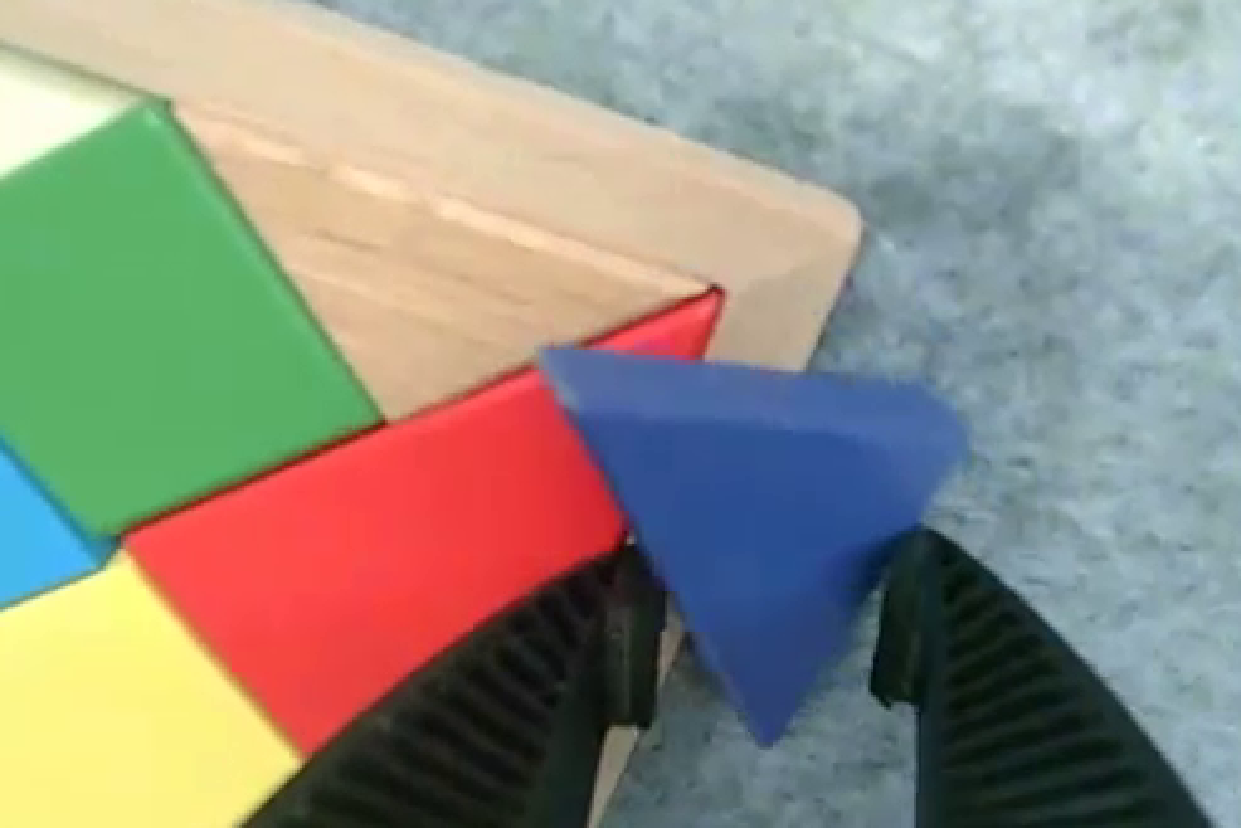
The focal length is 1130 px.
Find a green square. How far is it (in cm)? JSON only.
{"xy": [96, 293], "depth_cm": 10.2}
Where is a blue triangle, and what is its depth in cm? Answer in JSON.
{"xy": [829, 489], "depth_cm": 10.6}
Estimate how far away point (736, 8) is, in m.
0.099
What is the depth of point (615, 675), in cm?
10.8
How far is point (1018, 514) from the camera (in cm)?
12.2
